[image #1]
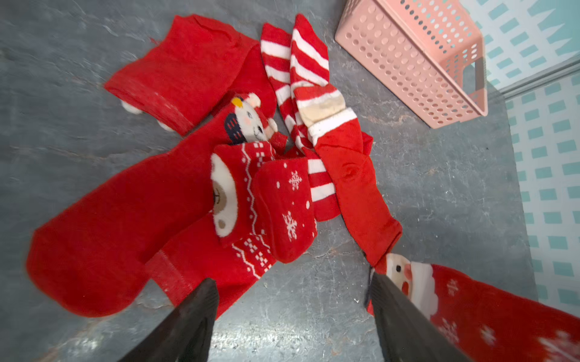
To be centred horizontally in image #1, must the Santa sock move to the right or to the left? Right
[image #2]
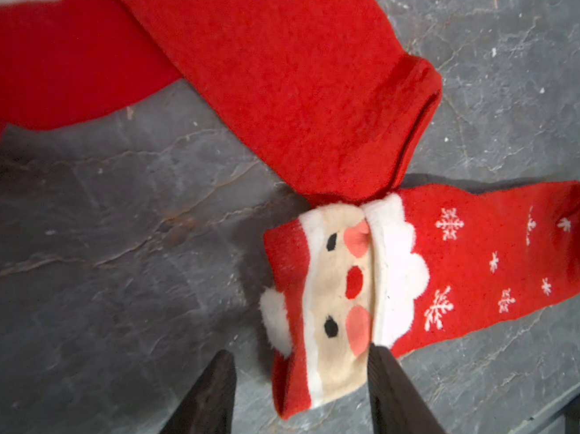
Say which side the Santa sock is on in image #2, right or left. Right
